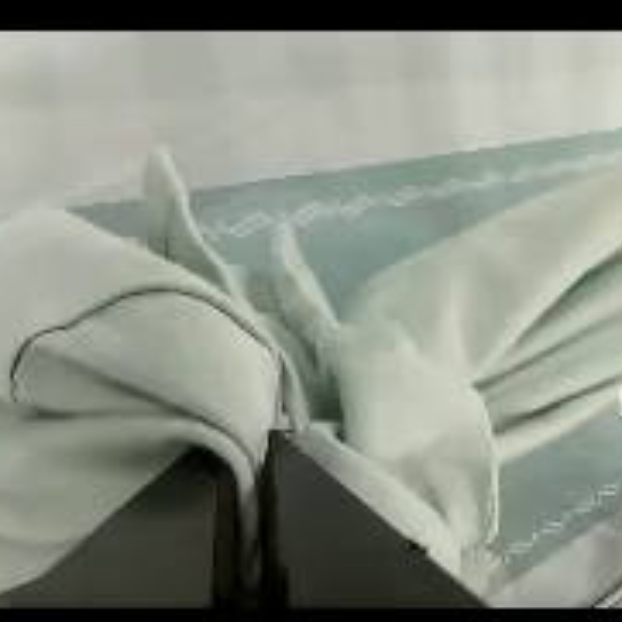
the spot at (300, 183) depth estimate - 15.4 inches
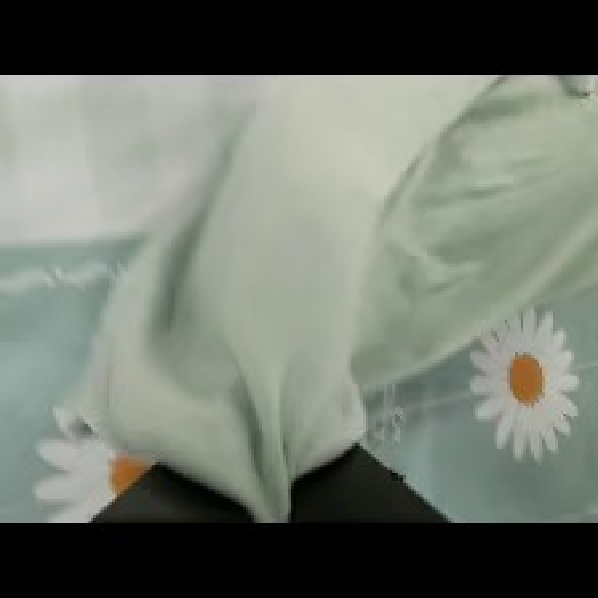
the spot at (164, 246) depth estimate - 14.9 inches
